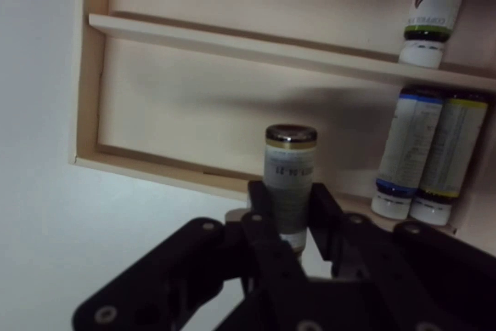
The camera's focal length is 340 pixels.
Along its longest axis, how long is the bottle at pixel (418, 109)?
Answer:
3.2 inches
